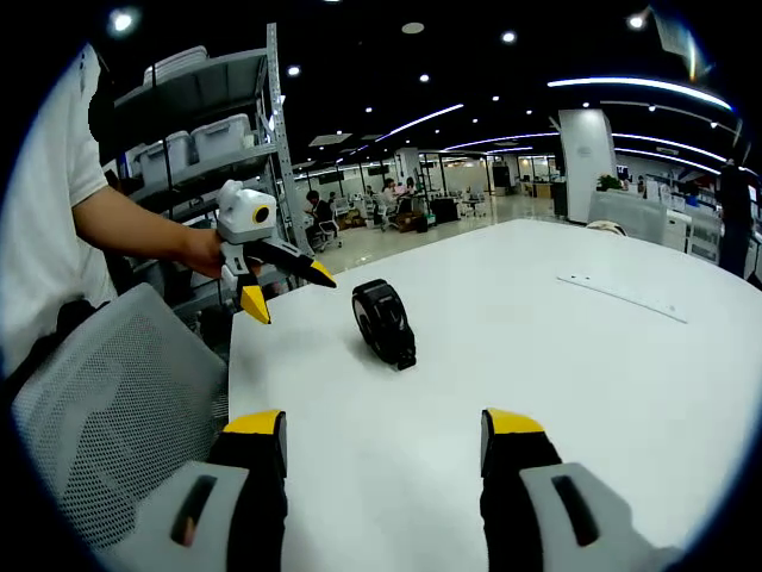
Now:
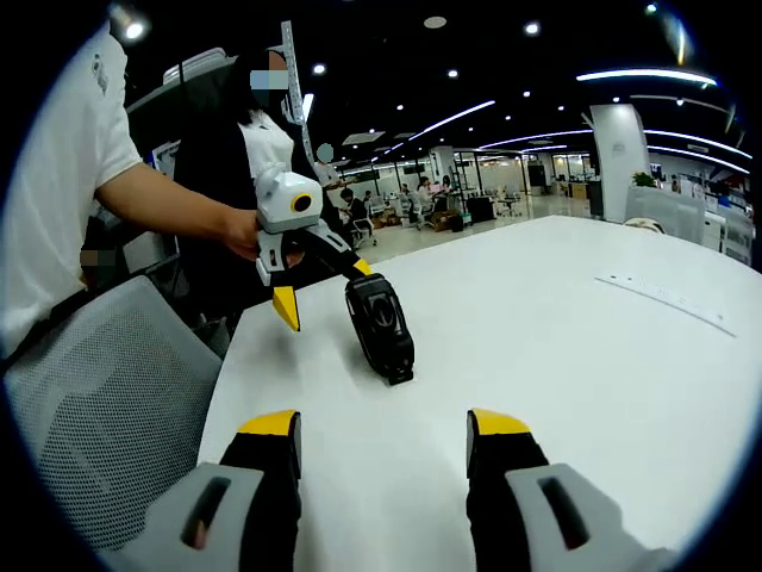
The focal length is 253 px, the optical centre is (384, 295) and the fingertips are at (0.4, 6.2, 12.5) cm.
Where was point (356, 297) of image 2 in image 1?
[366, 299]
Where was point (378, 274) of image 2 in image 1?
[381, 280]
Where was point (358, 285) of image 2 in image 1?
[368, 290]
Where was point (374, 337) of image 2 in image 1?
[384, 332]
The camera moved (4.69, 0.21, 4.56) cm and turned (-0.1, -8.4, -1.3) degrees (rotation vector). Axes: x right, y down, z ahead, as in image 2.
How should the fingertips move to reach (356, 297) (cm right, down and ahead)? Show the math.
Match in image 1: (366, 299)
Lens distortion: small
Corrected for the turn = (366, 299) rotated by (0.1, 8.4, 1.3) degrees = (403, 299)
Shift in x = 403 − 356 = 47 px
Pixels from centre = 403 − 384 = 19 px
Depth = (focal length × move right − pixels from centre × move ahead) / shift = (253 × 4.69 − 19 × 4.56) / 47 = (1186.57 − 86.64) / 47 = 1099.93 / 47 = 23.4 cm
Right of the camera = (x − centre x) × depth / focal length = (356 − 384) × 23.4 / 253 = -2.6 cm
Down from the camera = (y − centre y) × depth / focal length = (297 − 295) × 23.4 / 253 = 0.2 cm
From the fingertips = (right, down, depth) − fingertips = (-2.6, 0.2, 23.4) − (0.4, 6.2, 12.5) = (-3.0, -6.0, 10.9) cm
Would closing now pinch that exact spot? no
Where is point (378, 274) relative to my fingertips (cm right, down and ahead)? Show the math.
Match in image 1: (381, 280)
Lens distortion: small
Corrected for the turn = (381, 280) rotated by (0.1, 8.4, 1.3) degrees = (419, 280)
Shift in x = 419 − 378 = 41 px
Pixels from centre = 419 − 384 = 35 px
Depth = (focal length × move right − pixels from centre × move ahead) / shift = (253 × 4.69 − 35 × 4.56) / 41 = (1186.57 − 159.6) / 41 = 1026.97 / 41 = 25.0 cm
Right of the camera = (x − centre x) × depth / focal length = (378 − 384) × 25.0 / 253 = -0.6 cm
Down from the camera = (y − centre y) × depth / focal length = (274 − 295) × 25.0 / 253 = -2.1 cm
From the fingertips = (right, down, depth) − fingertips = (-0.6, -2.1, 25.0) − (0.4, 6.2, 12.5) = (-1.0, -8.3, 12.5) cm
Would closing now pinch that exact spot? no
